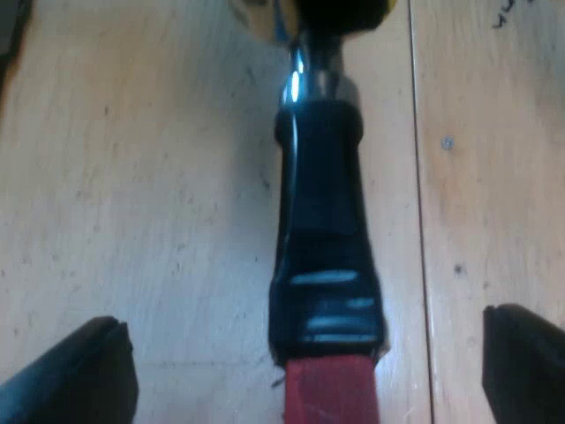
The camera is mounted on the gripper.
Query: depth of the handle @ x=322, y=221
A: 10.0 inches
B: 19.9 inches
C: 2.5 inches
D: 5.0 inches
Result: D
Query: Which of the two, the point at x=531, y=406 or the point at x=59, y=21, is further from the camera?
A: the point at x=59, y=21
B: the point at x=531, y=406
Result: A
Query: Straight-line distance, the point at x=531, y=406 to the handle @ x=322, y=221?
A: 1.6 inches
B: 2.3 inches
Result: B
Query: farther from camera: the point at x=170, y=151 than the point at x=449, y=371?
A: No
B: Yes
Result: B
Query: Has the point at x=48, y=131 got more than 30 inches of space between it and the camera?
A: Yes
B: No
Result: B
Query: How far is the point at x=243, y=228 from me, looking through this camera?
A: 7.1 inches
B: 17.2 inches
C: 4.6 inches
D: 11.1 inches
Result: D
Query: Measure the straight-line distance from the point at x=170, y=151 to the point at x=48, y=131.
A: 2.0 inches
B: 2.8 inches
Result: B
